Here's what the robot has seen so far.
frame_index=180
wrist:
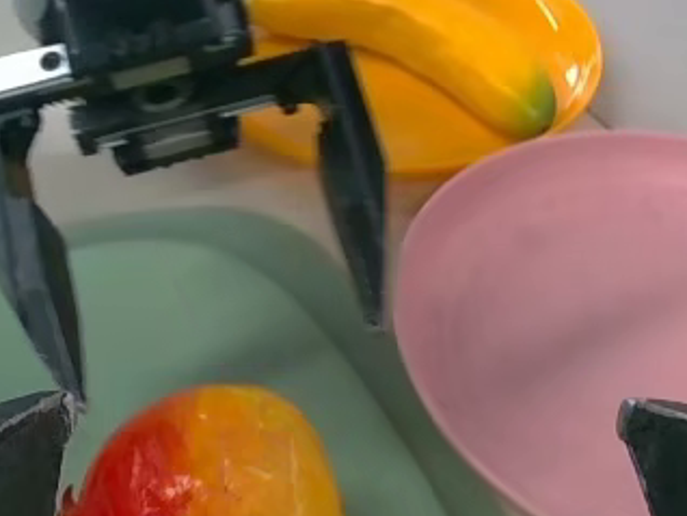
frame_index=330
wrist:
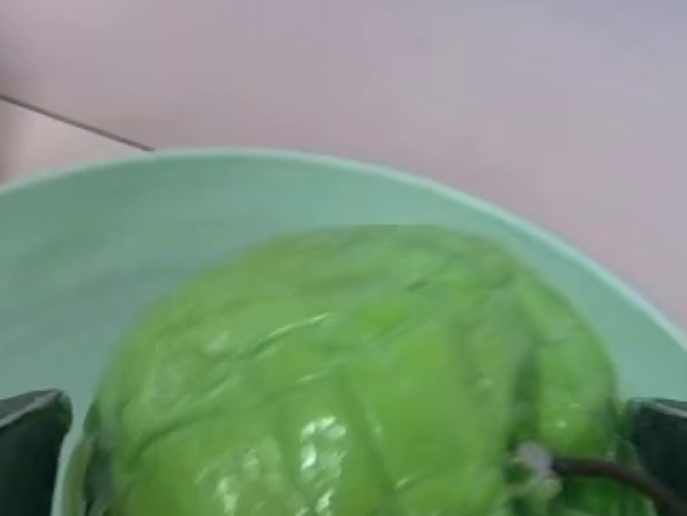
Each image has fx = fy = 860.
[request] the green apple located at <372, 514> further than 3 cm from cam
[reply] Yes.
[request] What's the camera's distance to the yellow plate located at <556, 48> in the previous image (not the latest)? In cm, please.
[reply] I'd say 41.0 cm.
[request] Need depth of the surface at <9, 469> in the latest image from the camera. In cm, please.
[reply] 7.6 cm from the camera.
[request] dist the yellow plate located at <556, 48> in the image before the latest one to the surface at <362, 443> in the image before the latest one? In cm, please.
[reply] Straight line: 23.0 cm.
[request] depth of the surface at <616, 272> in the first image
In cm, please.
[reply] The depth is 32.7 cm.
